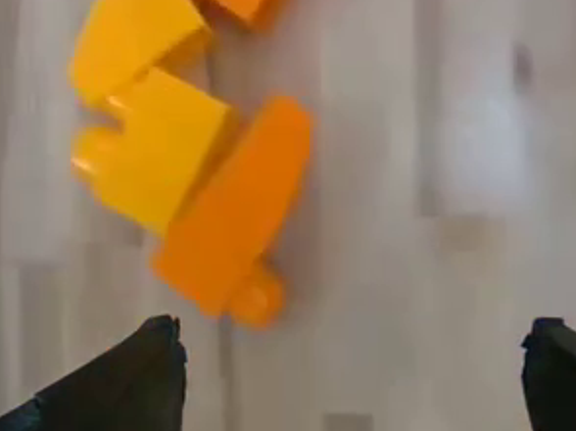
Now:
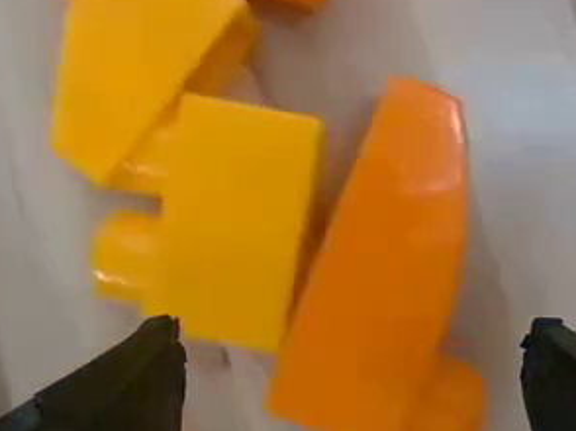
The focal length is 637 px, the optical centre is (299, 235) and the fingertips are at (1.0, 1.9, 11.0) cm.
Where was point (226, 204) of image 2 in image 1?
[159, 139]
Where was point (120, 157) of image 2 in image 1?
[105, 92]
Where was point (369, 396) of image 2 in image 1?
[210, 275]
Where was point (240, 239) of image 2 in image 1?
[161, 162]
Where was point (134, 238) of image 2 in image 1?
[100, 142]
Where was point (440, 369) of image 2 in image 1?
[258, 274]
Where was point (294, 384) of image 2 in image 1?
[171, 258]
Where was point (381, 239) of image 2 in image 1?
[242, 187]
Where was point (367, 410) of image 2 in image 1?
[207, 283]
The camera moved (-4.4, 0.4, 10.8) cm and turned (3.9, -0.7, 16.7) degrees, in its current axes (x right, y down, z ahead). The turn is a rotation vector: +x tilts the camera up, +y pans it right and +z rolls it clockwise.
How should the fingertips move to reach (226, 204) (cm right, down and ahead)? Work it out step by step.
In image 1: (159, 139)
Lens distortion: small
Corrected for the turn = (159, 139) rotated by (-3.9, 0.7, -16.7) degrees = (153, 225)
Disparity in x = 153 − 226 = -73 px
Pixels from centre = 153 − 299 = -146 px
Depth = (focal length × move right − pixels from centre × move ahead) / disparity = (637 × (-4.4) − (-146) × 10.8) / (-73) = (-2802.8 − (-1576.8)) / (-73) = -1226 / (-73) = 16.8 cm
Right of the camera = (x − centre x) × depth / focal length = (226 − 299) × 16.8 / 637 = -1.9 cm
Down from the camera = (y − centre y) × depth / focal length = (204 − 235) × 16.8 / 637 = -0.8 cm
Offset = (right, down, depth) − fingertips = (-1.9, -0.8, 16.8) − (1.0, 1.9, 11.0) = (-2.9, -2.7, 5.8) cm
If I closed now, would that point be between the fingertips? no
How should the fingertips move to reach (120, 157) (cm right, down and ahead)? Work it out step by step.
In image 1: (105, 92)
Lens distortion: small
Corrected for the turn = (105, 92) rotated by (-3.9, 0.7, -16.7) degrees = (89, 196)
Disparity in y = 196 − 157 = 39 px
Pixels from centre = 196 − 235 = -39 px
Depth = (focal length × move down − pixels from centre × move ahead) / disparity = (637 × 0.4 − (-39) × 10.8) / 39 = (254.8 − (-421.2)) / 39 = 676 / 39 = 17.3 cm
Right of the camera = (x − centre x) × depth / focal length = (120 − 299) × 17.3 / 637 = -4.9 cm
Down from the camera = (y − centre y) × depth / focal length = (157 − 235) × 17.3 / 637 = -2.1 cm
Offset = (right, down, depth) − fingertips = (-4.9, -2.1, 17.3) − (1.0, 1.9, 11.0) = (-5.9, -4.0, 6.3) cm
If I closed now, would that point be between the fingertips? no
